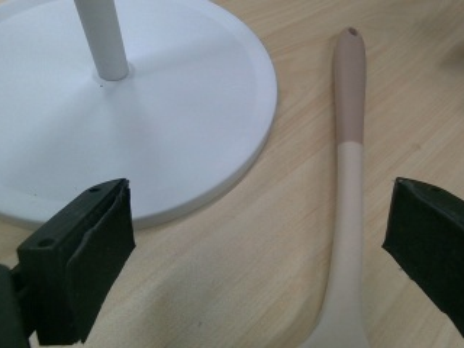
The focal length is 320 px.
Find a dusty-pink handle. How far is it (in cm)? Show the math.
Pixel: (350, 54)
Opposite edges: (334, 85), (364, 85)
Apparent size = 364 - 334 = 30 px
True size ≈ 2.0 cm
Distance from the camera = focal length * true size / apparent size = 320 * 2.0 / 30 = 21.3 cm
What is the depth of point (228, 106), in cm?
18.6
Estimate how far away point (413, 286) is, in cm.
15.1
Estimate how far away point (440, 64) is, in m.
0.251
